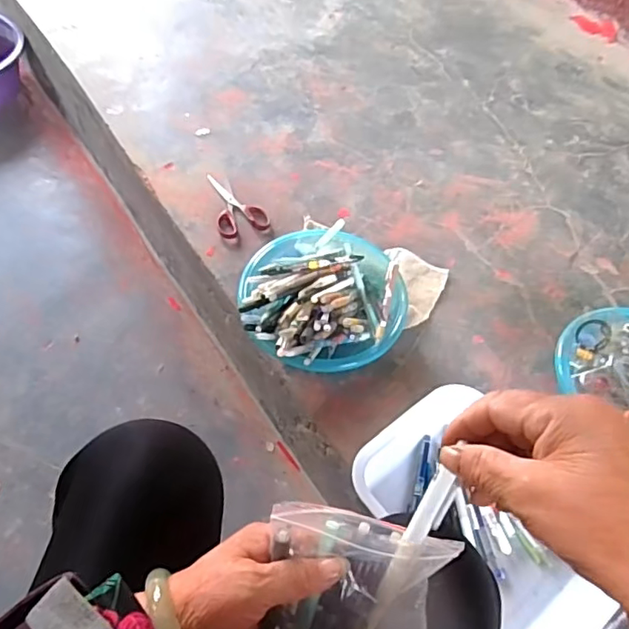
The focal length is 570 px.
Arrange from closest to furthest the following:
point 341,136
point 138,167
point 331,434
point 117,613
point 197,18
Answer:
point 117,613, point 331,434, point 138,167, point 341,136, point 197,18

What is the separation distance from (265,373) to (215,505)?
1.318ft

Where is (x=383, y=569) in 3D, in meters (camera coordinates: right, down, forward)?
(0.042, 0.157, 0.339)

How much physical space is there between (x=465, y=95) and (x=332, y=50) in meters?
0.30

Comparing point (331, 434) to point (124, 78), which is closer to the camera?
point (331, 434)

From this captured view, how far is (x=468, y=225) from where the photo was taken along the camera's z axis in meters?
0.99

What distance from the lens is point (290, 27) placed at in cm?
129.6

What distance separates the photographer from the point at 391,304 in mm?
765

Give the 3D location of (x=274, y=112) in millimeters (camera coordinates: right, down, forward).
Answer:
(-78, -381, 1107)

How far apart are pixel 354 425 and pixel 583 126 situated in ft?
2.80

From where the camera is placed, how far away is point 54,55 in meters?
1.15

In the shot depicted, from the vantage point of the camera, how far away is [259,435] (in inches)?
35.93

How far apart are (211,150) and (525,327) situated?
612mm

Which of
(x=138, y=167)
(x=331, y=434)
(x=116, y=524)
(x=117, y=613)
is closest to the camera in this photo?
(x=117, y=613)

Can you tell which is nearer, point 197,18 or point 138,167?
point 138,167

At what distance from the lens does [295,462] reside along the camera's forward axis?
2.919ft

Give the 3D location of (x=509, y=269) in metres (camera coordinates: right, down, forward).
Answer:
(0.314, -0.071, 0.944)

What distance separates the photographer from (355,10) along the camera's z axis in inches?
54.21

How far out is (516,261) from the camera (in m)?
0.96

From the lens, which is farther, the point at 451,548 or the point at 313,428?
the point at 313,428

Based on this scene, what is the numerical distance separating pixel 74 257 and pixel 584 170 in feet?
3.21

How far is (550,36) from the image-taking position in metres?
1.41

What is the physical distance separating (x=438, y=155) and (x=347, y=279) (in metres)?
0.43
